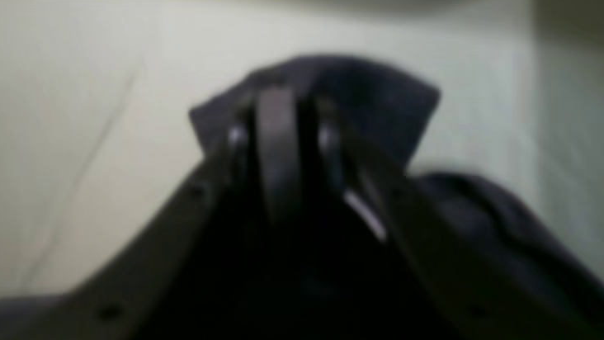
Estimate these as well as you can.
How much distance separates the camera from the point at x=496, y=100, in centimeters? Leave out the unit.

28.0

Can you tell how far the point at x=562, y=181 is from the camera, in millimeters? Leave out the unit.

251

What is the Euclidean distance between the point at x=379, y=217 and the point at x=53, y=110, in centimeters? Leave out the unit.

28.1

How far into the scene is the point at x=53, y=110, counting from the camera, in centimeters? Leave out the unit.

29.2

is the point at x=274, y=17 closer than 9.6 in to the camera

No

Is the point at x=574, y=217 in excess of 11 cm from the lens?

Yes

